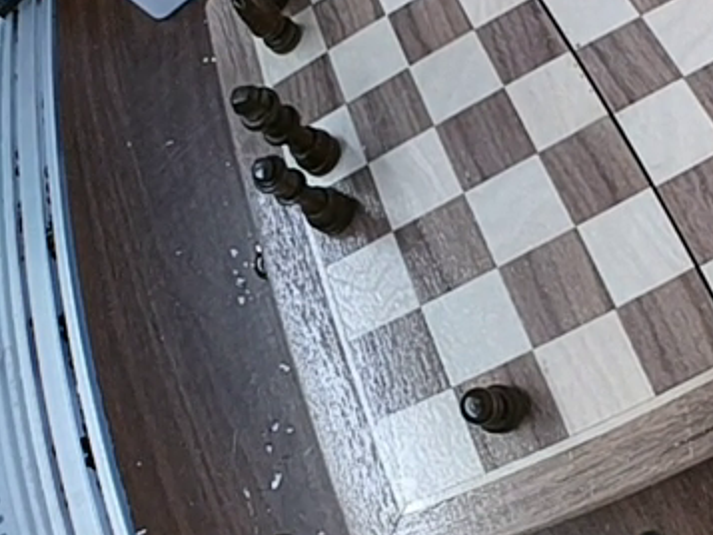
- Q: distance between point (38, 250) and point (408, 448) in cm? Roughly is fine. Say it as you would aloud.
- twenty-seven centimetres
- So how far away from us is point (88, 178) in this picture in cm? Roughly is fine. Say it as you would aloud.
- thirty-eight centimetres
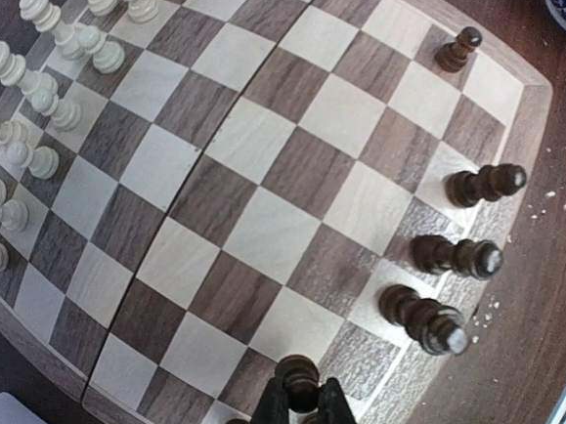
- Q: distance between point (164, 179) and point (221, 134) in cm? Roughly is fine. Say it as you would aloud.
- three centimetres
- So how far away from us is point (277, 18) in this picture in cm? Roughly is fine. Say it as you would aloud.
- fourteen centimetres
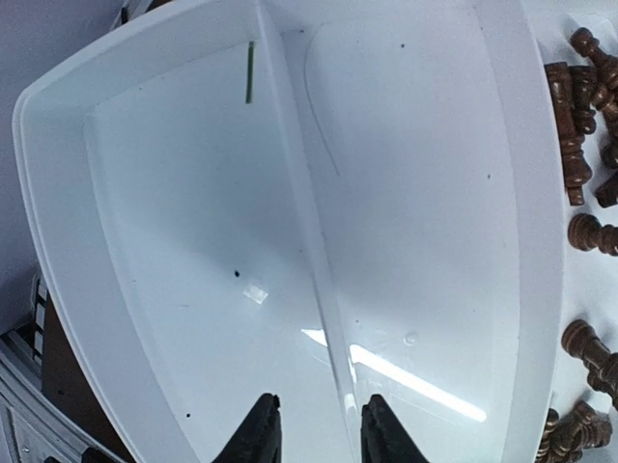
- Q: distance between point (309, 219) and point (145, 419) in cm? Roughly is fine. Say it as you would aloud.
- thirteen centimetres
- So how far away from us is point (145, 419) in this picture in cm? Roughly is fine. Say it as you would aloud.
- thirteen centimetres
